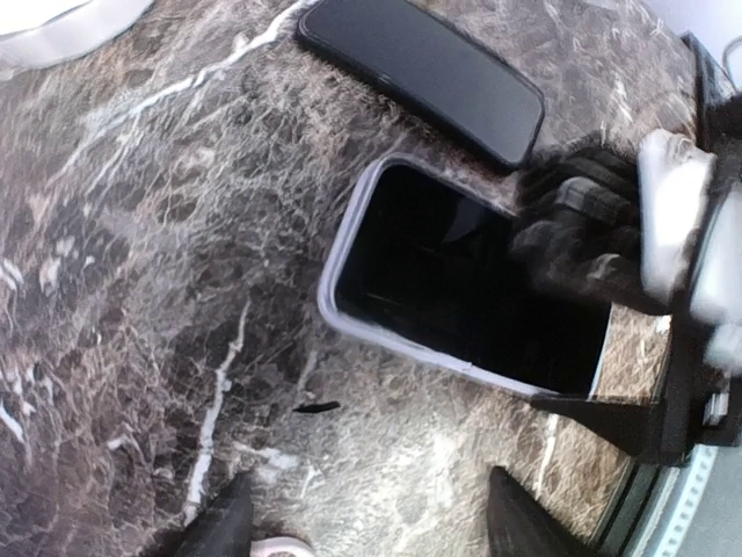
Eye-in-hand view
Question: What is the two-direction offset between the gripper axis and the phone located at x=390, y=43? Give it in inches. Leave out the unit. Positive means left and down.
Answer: -0.5, -5.1

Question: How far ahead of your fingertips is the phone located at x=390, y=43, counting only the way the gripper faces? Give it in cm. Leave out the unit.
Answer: 17.0

